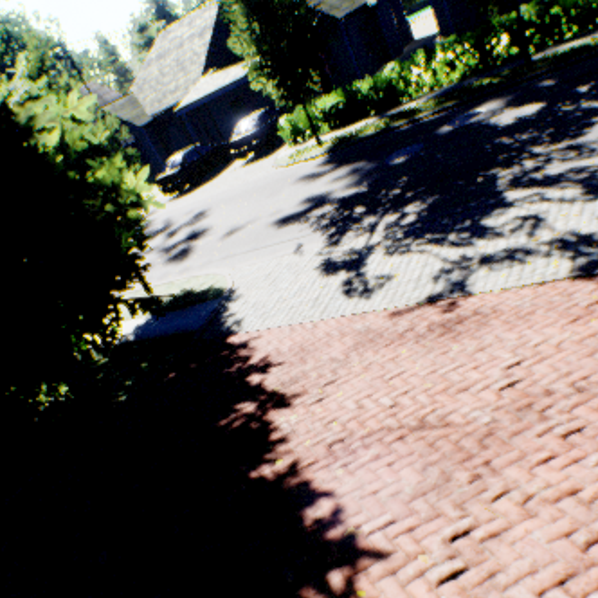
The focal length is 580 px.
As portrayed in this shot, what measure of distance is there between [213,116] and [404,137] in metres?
23.4

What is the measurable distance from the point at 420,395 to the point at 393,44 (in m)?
35.4

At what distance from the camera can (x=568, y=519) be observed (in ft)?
13.7

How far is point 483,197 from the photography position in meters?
12.0

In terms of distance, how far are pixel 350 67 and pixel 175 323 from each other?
25624 mm

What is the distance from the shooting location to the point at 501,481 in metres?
4.85

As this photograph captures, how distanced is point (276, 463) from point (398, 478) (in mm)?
1662

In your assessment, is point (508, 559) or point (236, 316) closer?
point (508, 559)

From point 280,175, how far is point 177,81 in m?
21.6

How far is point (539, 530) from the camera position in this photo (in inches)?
165

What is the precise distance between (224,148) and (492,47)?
15.1 m

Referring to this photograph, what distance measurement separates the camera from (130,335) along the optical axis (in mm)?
14155

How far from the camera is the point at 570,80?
1659cm

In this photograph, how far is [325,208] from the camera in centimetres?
1648

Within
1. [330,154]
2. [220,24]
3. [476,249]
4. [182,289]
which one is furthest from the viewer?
[220,24]

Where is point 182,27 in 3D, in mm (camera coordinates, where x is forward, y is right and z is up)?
(42570, -7915, 18151)

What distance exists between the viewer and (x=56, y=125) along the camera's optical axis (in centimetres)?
1038

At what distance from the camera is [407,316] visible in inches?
357

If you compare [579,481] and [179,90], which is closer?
[579,481]

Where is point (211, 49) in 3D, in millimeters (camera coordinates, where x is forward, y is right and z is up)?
(37141, -5213, 14640)

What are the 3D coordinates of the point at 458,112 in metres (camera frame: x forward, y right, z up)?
(19.12, 5.06, 5.73)

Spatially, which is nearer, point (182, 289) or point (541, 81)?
point (182, 289)

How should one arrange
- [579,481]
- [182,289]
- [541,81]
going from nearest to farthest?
[579,481] → [182,289] → [541,81]
